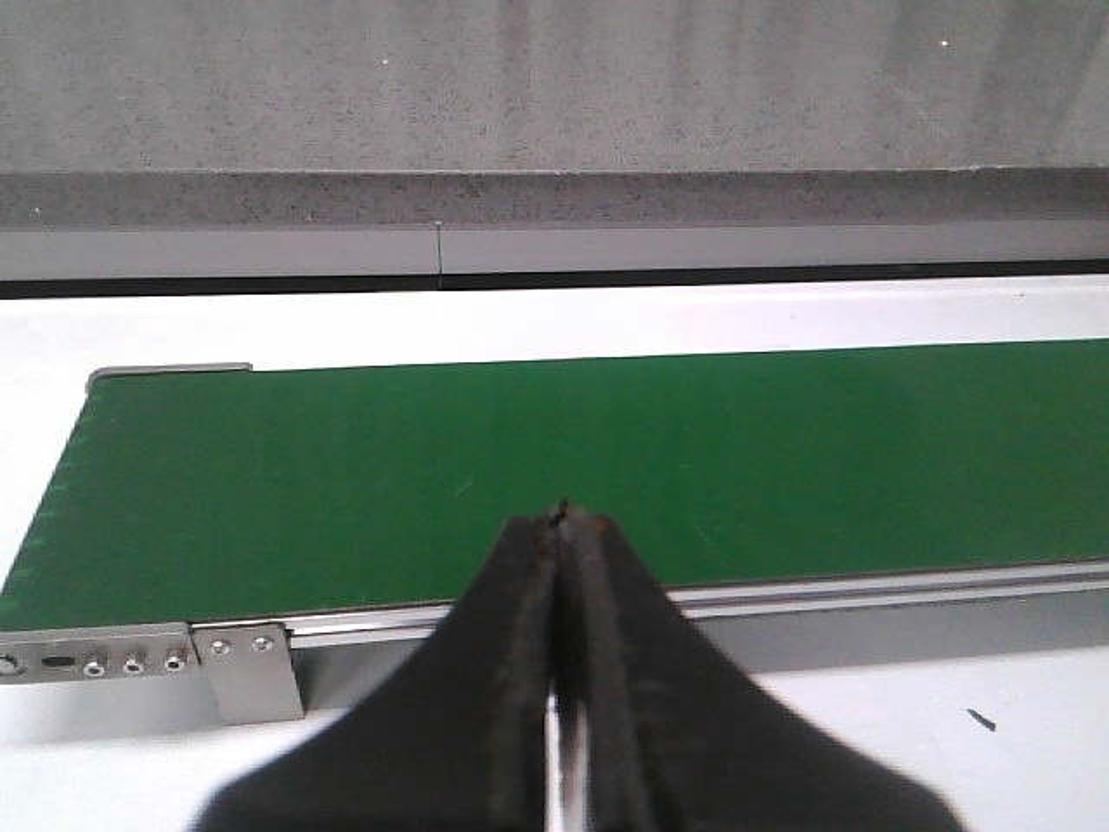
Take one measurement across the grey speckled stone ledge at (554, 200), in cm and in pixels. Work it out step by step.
Real size: about 3.6 cm
Edges: (554, 174), (554, 225)
Apparent size = 225 - 174 = 51 px
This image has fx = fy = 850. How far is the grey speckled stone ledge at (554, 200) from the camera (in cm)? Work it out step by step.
Distance = focal length * real size / apparent size = 850 * 3.6 / 51 = 60.0 cm
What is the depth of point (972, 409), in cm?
43.9
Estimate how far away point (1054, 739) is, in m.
0.378
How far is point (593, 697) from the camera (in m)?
0.076
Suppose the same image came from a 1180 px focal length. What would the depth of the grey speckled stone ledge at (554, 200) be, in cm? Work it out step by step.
Distance = focal length * real size / apparent size = 1180 * 3.6 / 51 = 83.3 cm
